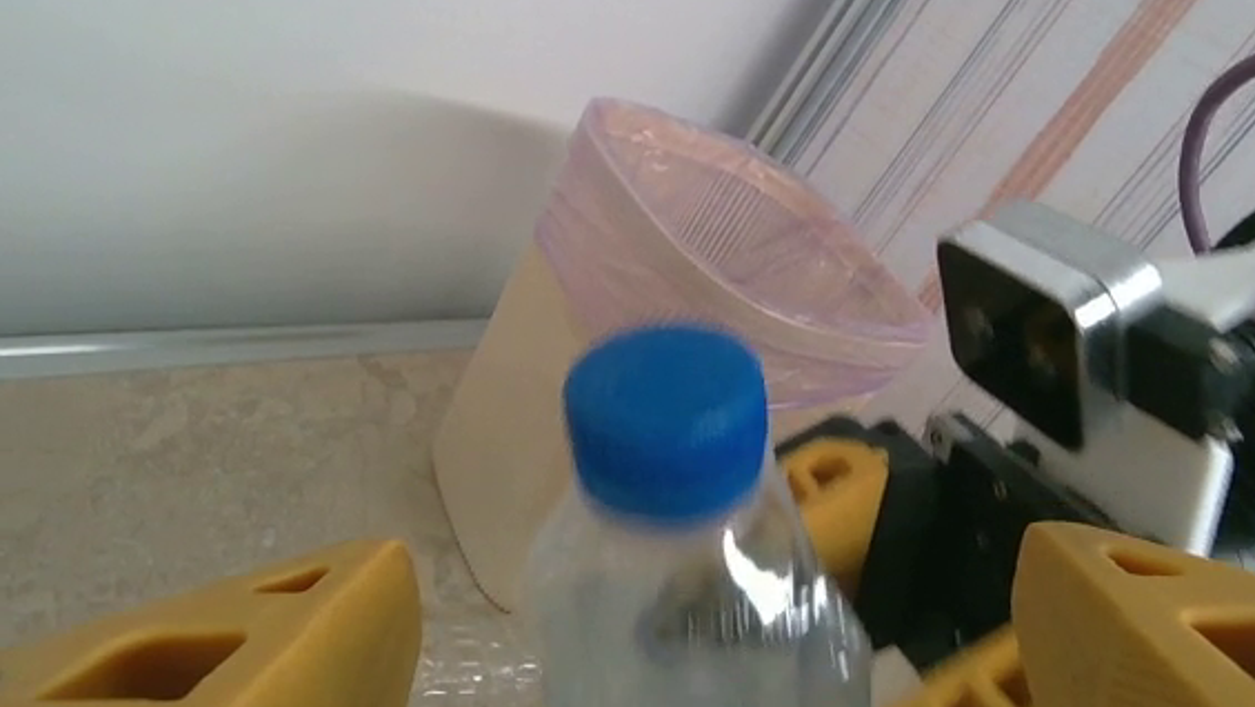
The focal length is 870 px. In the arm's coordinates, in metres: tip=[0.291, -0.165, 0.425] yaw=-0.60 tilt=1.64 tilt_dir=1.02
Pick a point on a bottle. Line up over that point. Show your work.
Bottle: pixel (707, 654)
Where the gripper would land: below the picture
Offset right in the picture ~ 0.021 m
Offset up in the picture ~ 0.026 m
Picture right, in the arm's axes = (cos(yaw), sin(yaw)) = (cos(-0.60), sin(-0.60)) = (0.825, -0.565)
Picture up, in the arm's axes = (-sin(yaw), cos(yaw)) = (0.565, 0.825)
Move = offset right * picture right + offset up * picture up = 0.021 * (0.825, -0.565) + 0.026 * (0.565, 0.825) = (0.032, 0.010) m
Target = tip + move = (0.291, -0.165) + (0.032, 0.010) = (0.323, -0.155) m
Distance to move = sqrt(0.032**2 + 0.010**2) = 0.034 m
Already lined up (within 0.02 m)? 0.034 >= 0.02, so no
